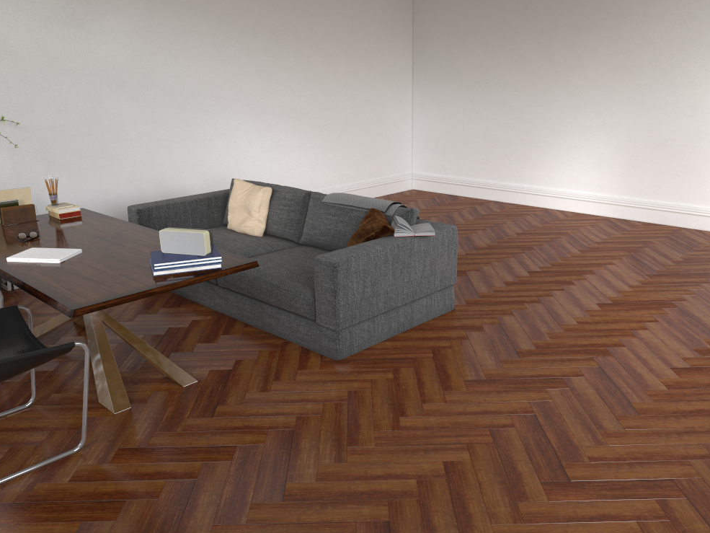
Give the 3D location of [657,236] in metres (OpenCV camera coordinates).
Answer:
(3.18, -0.31, 6.70)

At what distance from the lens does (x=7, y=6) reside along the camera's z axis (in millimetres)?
5465

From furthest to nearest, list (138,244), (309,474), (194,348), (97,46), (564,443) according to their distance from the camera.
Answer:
(97,46)
(194,348)
(138,244)
(564,443)
(309,474)

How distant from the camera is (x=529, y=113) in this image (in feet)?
26.5

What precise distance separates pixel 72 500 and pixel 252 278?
2046 mm

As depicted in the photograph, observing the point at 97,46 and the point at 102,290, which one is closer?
the point at 102,290

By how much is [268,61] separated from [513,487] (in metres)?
6.01

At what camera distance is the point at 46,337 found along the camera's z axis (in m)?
4.44

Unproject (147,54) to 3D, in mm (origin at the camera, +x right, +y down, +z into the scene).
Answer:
(-2057, -2098, 6405)

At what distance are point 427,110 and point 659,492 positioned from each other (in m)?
7.26

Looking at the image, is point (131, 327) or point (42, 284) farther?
point (131, 327)

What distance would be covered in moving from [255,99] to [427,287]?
12.9 ft

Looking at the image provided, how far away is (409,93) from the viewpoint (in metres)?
9.28

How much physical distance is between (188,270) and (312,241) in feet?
6.42

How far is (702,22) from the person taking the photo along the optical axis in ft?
21.4

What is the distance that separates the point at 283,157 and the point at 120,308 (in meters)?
3.46

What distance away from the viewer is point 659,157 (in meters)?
7.10

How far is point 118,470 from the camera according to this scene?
2.91 meters

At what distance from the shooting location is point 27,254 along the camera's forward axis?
142 inches

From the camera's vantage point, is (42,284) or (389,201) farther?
(389,201)

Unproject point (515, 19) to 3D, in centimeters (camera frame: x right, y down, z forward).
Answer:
(198, -304, 795)

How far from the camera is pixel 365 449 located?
3.03m

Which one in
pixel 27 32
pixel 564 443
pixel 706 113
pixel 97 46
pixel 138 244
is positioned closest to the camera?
pixel 564 443
